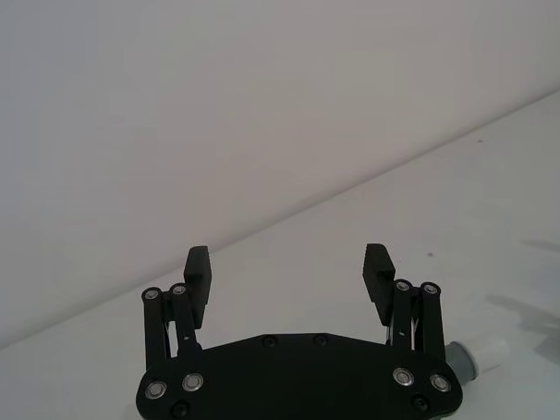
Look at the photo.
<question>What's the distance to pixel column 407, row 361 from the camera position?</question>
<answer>about 10.0 centimetres</answer>
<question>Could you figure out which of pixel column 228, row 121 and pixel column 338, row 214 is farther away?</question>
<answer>pixel column 338, row 214</answer>
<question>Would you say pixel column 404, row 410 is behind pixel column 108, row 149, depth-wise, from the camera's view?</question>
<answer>no</answer>
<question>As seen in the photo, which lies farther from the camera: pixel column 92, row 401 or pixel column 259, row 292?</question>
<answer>pixel column 259, row 292</answer>
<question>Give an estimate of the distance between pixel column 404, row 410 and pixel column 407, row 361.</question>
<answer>about 1.5 centimetres</answer>
